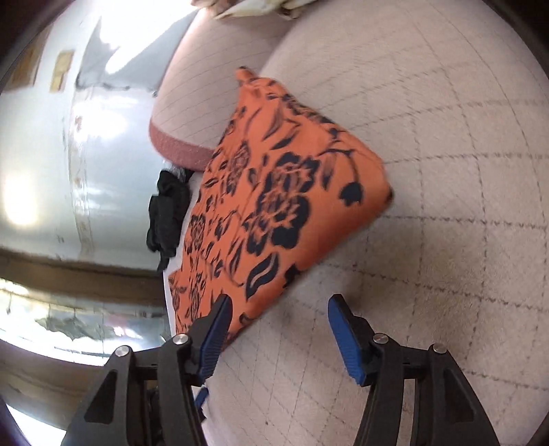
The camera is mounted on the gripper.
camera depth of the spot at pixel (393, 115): 0.082 m
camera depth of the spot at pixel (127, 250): 0.966 m
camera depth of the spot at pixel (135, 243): 0.949 m
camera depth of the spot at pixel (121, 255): 0.963 m
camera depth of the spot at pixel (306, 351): 0.113 m
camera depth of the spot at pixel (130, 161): 0.617 m
